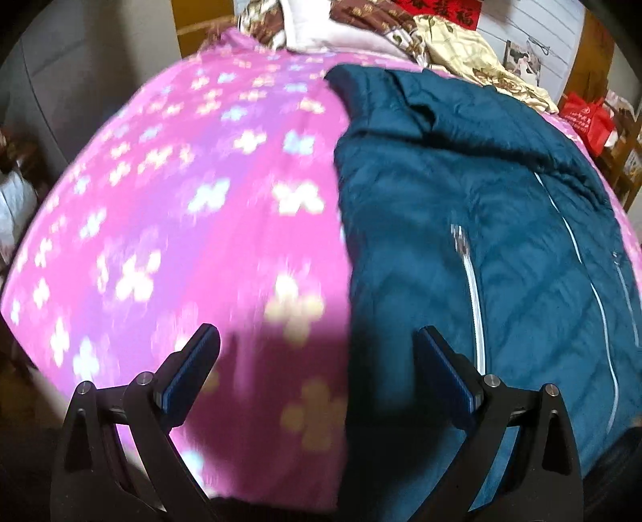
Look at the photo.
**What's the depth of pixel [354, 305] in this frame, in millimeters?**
Roughly 136 mm from the viewpoint.

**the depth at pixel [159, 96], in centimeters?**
About 35.7 cm.

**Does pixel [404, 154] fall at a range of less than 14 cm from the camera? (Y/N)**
N

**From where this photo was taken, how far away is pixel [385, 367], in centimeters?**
Somewhere near 11.3 cm.

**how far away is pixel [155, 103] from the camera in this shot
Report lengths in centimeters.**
About 34.5 cm from the camera.

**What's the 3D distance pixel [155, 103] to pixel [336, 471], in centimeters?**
It comes to 61.0 cm.

